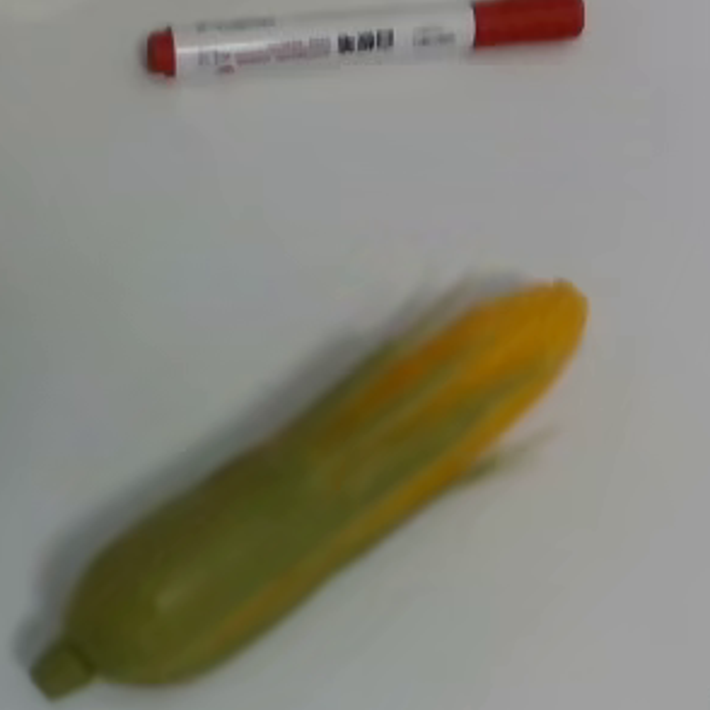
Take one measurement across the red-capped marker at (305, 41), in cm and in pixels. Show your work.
True span ≈ 15.1 cm
Edges: (145, 57), (582, 14)
Span in the image = sqrt((582 - 145)^2 + (57 - 14)^2) = 439 px
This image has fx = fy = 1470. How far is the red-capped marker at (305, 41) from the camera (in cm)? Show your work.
Distance from the camera = focal length * true span / span in the image = 1470 * 15.1 / 439 = 50.6 cm
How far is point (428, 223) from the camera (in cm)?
49.7
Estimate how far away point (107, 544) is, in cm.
42.4
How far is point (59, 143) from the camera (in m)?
0.492
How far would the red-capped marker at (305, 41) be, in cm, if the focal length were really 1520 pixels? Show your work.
Distance from the camera = focal length * true span / span in the image = 1520 * 15.1 / 439 = 52.3 cm
